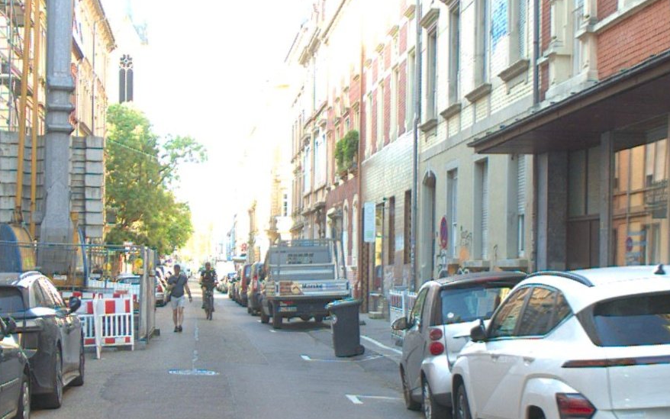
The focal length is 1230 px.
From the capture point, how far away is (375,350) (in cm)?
2390

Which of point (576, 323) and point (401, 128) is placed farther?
point (401, 128)

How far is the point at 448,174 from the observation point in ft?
98.8

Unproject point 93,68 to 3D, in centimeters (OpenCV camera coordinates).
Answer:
(-1310, -731, 6670)

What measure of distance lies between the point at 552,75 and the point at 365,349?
6.51 m

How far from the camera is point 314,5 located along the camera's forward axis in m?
66.4

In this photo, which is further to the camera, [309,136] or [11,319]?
[309,136]

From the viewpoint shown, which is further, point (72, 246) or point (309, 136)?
point (309, 136)

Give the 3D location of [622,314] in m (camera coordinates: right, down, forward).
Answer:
(1.80, 0.63, 7.81)

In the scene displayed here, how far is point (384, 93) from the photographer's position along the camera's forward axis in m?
42.0

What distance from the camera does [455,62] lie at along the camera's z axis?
30.1 metres

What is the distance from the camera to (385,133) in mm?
42017

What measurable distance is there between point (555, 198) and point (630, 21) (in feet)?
14.3

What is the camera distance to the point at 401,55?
37944 millimetres

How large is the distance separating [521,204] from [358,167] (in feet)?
75.4

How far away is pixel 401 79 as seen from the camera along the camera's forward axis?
1489 inches

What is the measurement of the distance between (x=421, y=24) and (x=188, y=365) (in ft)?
55.3

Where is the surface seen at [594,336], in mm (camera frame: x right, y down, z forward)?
(1616, 756, 7705)

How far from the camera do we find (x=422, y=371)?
14.0 metres

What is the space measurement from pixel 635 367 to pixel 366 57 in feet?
128

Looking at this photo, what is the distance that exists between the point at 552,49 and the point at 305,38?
51056 mm

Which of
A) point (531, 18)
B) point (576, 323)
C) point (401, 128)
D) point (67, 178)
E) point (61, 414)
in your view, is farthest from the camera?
point (401, 128)

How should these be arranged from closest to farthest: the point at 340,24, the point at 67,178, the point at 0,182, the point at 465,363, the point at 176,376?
the point at 465,363
the point at 176,376
the point at 67,178
the point at 0,182
the point at 340,24
